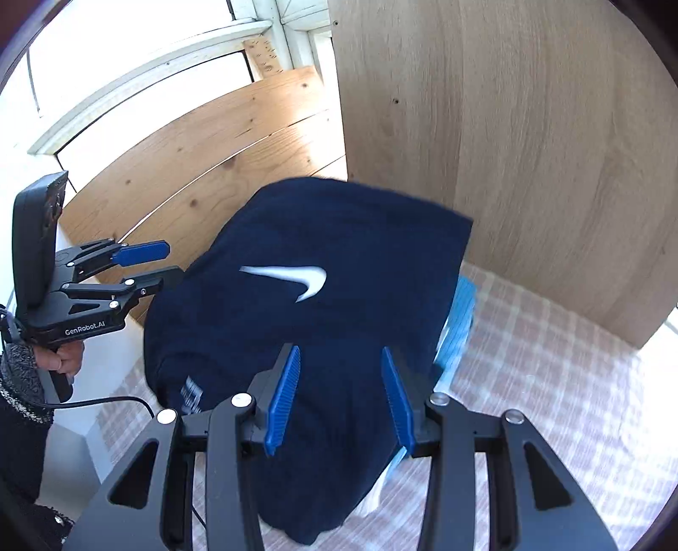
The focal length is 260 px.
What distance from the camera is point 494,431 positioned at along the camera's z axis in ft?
0.182

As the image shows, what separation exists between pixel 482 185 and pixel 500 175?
0.025 m

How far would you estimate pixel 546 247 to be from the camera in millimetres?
249

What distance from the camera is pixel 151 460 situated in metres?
0.042

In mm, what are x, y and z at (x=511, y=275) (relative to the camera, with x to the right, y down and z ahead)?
(237, -13, 304)

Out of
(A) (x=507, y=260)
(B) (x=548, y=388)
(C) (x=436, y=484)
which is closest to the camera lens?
(C) (x=436, y=484)

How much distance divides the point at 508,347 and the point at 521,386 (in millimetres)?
50

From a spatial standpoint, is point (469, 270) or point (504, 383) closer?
point (504, 383)

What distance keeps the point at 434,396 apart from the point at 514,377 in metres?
0.234

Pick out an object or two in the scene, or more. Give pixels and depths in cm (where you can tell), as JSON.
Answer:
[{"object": "pink checked cloth", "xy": [551, 382], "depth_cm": 20.6}, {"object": "light blue garment", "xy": [460, 322]}, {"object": "black cable", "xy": [126, 398]}]

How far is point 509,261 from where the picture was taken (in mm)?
297

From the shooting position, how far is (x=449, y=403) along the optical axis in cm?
6.5

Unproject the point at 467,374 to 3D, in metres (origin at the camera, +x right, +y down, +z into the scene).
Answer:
(0.134, 0.095, 0.241)

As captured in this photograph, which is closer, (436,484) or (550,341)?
(436,484)

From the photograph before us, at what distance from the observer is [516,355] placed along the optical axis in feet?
0.781

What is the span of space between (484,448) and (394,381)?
39 mm

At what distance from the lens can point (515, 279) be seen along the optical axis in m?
0.303

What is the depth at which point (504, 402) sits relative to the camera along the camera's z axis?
0.211 m
